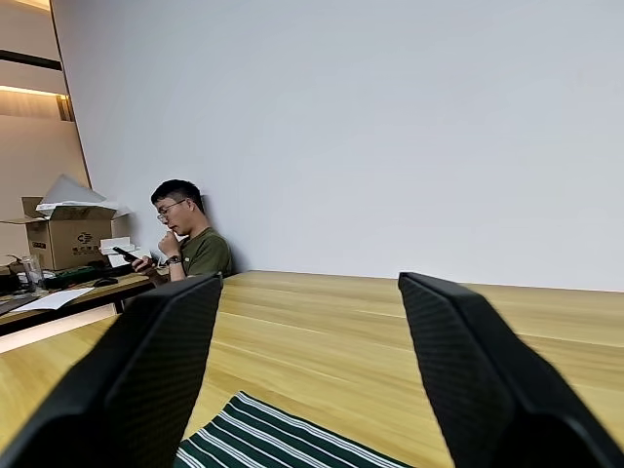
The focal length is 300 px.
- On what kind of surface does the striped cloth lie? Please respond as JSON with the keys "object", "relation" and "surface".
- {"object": "striped cloth", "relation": "on", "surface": "wooden tabletop"}
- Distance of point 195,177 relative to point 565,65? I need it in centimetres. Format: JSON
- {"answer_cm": 124.2}
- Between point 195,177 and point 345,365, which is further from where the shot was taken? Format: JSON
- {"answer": "point 195,177"}
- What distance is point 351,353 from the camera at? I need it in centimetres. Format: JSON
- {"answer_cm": 51.1}
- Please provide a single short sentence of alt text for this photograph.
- Two dark gripper fingers extend over a wooden table while a person in glasses sits in the background looking at a phone.
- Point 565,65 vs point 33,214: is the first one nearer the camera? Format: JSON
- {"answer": true}
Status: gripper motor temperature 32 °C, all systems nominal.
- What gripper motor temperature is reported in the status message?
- 32 °C
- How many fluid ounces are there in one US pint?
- 16 fluid ounces
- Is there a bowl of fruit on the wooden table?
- No, there is no bowl of fruit on the table.
